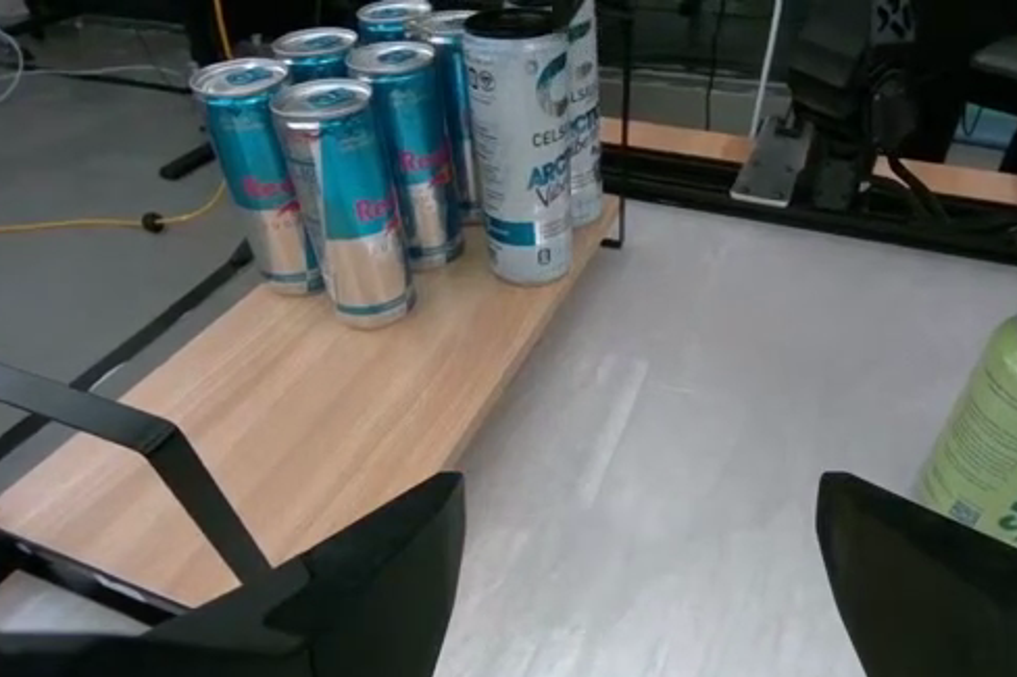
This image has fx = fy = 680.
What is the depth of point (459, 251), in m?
0.463
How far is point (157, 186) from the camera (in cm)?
252.0
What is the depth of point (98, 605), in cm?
32.7
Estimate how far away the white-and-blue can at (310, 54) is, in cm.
40.0
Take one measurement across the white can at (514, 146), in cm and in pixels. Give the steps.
Real size: about 5.6 cm
Endpoints: (476, 150), (572, 142)
Size in the image = sqrt((572 - 476)^2 + (150 - 142)^2) = 96 px
